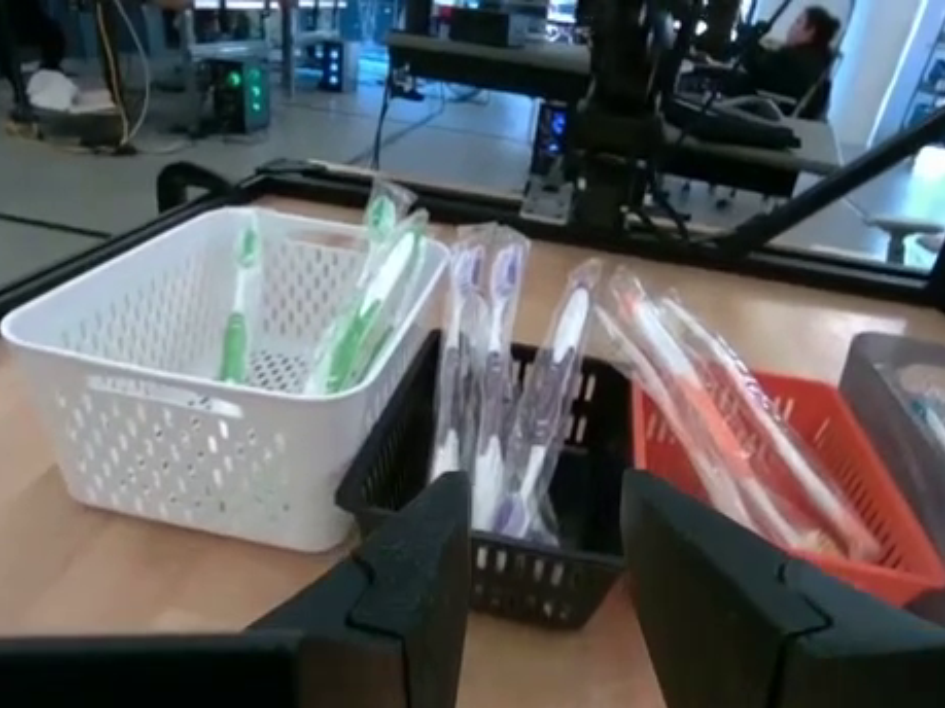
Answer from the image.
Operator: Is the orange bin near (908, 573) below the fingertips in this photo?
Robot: yes
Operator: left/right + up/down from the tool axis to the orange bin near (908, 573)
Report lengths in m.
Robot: right 0.149 and down 0.097
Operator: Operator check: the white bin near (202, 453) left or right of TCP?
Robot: left
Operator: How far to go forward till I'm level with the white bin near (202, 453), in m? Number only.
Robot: 0.130
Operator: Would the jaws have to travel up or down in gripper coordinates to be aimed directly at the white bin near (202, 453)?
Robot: down
